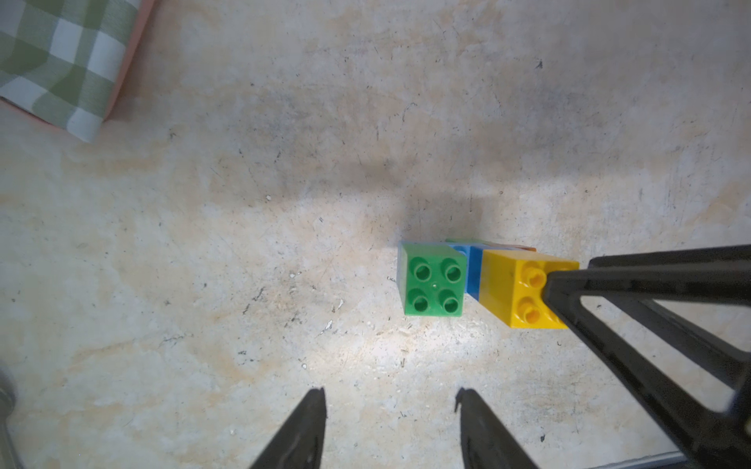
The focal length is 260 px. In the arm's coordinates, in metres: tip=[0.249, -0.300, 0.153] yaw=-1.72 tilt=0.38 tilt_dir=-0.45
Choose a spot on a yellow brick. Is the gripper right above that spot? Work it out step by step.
Yellow brick: pixel (514, 272)
Where the gripper would land: (364, 289)
Error right in the picture ≈ 0.064 m
Error up in the picture ≈ 0.036 m
Picture right, in the arm's axes = (cos(yaw), sin(yaw)) = (cos(-1.72), sin(-1.72)) = (-0.149, -0.989)
Picture up, in the arm's axes = (-sin(yaw), cos(yaw)) = (0.989, -0.149)
Move = error right · picture right + error up · picture up = 0.064 · (-0.149, -0.989) + 0.036 · (0.989, -0.149) = (0.026, -0.069) m
New position = tip + move = (0.249, -0.300) + (0.026, -0.069) = (0.275, -0.369) m
Distance to move = √(0.026² + (-0.069)²) = 0.074 m
Lined up (within 0.02 m)? 0.074 ≥ 0.02, so no
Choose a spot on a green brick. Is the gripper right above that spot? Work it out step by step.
Green brick: pixel (431, 266)
Where the gripper would land: (364, 289)
Error right in the picture ≈ 0.029 m
Error up in the picture ≈ 0.037 m
Picture right, in the arm's axes = (cos(yaw), sin(yaw)) = (cos(-1.72), sin(-1.72)) = (-0.149, -0.989)
Picture up, in the arm's axes = (-sin(yaw), cos(yaw)) = (0.989, -0.149)
Move = error right · picture right + error up · picture up = 0.029 · (-0.149, -0.989) + 0.037 · (0.989, -0.149) = (0.032, -0.034) m
New position = tip + move = (0.249, -0.300) + (0.032, -0.034) = (0.281, -0.334) m
Distance to move = √(0.032² + (-0.034)²) = 0.047 m
Lined up (within 0.02 m)? 0.047 ≥ 0.02, so no
